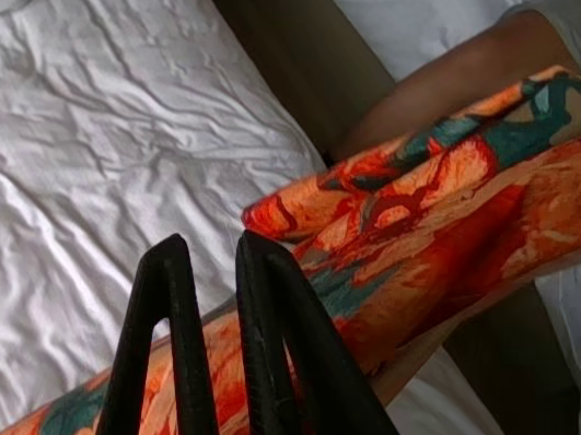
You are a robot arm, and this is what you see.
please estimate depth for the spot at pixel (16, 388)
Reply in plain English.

Close to 28.4 inches.

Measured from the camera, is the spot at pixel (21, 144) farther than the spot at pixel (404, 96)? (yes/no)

no

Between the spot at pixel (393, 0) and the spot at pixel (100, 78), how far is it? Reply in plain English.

Just about 34.5 inches.

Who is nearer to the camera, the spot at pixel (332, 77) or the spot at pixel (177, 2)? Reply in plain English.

The spot at pixel (177, 2) is nearer.

